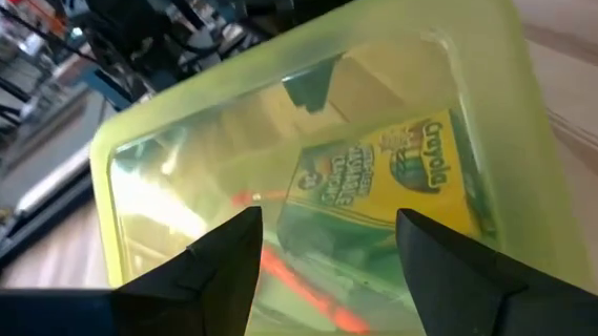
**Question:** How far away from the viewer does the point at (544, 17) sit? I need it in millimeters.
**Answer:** 230

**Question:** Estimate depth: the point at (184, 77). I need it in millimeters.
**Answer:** 413

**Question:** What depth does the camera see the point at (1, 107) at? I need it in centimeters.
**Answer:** 476.0

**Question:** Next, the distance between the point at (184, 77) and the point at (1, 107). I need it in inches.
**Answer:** 234.5

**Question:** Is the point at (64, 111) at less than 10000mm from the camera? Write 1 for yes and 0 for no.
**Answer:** 1

